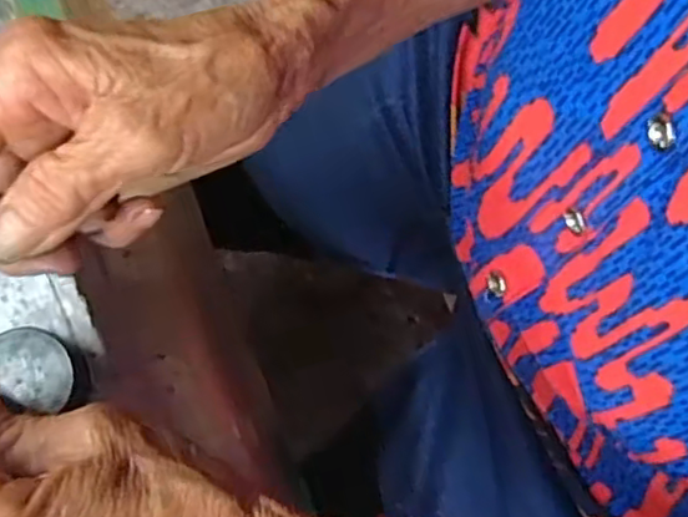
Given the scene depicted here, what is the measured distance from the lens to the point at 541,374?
35.8 cm

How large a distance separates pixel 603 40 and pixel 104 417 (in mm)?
199

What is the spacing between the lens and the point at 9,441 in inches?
9.13

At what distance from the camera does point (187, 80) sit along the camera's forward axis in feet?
0.706

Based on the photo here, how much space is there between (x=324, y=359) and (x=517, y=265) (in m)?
0.637

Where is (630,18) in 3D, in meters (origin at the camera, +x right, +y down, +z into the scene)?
(0.090, -0.076, 0.245)

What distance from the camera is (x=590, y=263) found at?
29.7cm

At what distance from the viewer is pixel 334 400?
93.8 cm

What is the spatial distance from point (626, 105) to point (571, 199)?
5.0 centimetres

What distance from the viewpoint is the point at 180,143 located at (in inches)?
8.41

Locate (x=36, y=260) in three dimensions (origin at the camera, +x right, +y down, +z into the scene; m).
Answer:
(-0.092, 0.001, 0.233)

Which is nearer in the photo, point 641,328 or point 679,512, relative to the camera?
point 641,328

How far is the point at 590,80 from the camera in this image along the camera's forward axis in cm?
26.9

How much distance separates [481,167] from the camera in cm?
34.3

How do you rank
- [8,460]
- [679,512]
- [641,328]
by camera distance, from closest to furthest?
[8,460] < [641,328] < [679,512]

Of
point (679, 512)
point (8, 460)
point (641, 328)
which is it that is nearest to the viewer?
point (8, 460)

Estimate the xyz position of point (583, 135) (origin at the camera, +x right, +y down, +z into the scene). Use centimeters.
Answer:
(8.7, -4.5, 28.1)

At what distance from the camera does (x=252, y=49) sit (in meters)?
0.225

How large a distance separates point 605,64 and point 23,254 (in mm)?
196

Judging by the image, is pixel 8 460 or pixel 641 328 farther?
pixel 641 328

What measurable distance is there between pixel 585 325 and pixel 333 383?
662 millimetres
